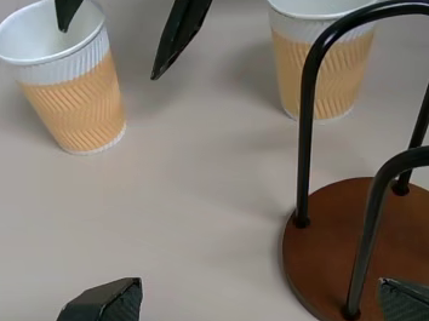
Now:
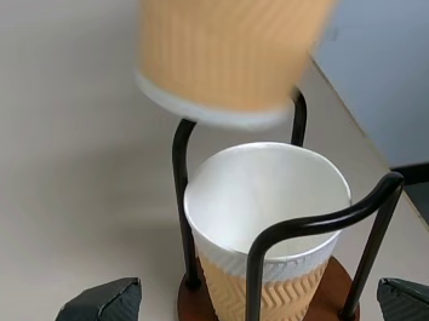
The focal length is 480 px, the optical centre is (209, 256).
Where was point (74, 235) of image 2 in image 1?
[183, 163]
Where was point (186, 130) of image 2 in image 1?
[321, 49]
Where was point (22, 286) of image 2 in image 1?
[130, 207]
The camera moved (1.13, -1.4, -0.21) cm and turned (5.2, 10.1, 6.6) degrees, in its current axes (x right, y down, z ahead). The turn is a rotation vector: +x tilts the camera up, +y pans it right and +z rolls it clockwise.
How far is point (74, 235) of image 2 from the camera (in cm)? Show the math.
Match in image 1: (183, 163)
Lens distortion: small
Without the rotation = (183, 163) rotated by (-5.2, -10.1, -6.6) degrees = (89, 214)
Shift in y = 214 − 235 = -21 px
Pixels from centre = 214 − 256 = -42 px
Depth = (focal length × move down − pixels from centre × move ahead) ÷ shift = (480 × (-1.4) − (-42) × (-0.21)) ÷ (-21) = (-672 − 8.82) ÷ (-21) = -680.82 ÷ (-21) = 32.4 cm
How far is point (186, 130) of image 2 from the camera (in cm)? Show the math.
Match in image 1: (321, 49)
Lens distortion: small
Without the rotation = (321, 49) rotated by (-5.2, -10.1, -6.6) degrees = (212, 96)
Shift in y = 96 − 130 = -34 px
Pixels from centre = 96 − 256 = -160 px
Depth = (focal length × move down − pixels from centre × move ahead) ÷ shift = (480 × (-1.4) − (-160) × (-0.21)) ÷ (-34) = (-672 − 33.6) ÷ (-34) = -705.6 ÷ (-34) = 20.8 cm
